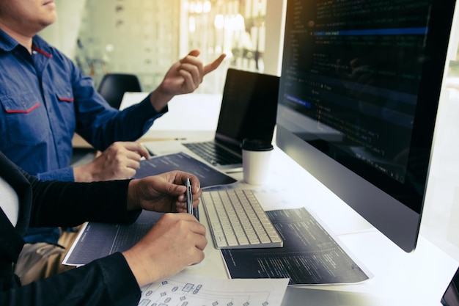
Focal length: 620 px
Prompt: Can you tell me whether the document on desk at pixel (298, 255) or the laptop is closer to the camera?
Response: the document on desk

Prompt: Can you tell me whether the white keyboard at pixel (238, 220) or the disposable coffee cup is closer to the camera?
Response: the white keyboard

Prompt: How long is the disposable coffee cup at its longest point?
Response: 0.10 m

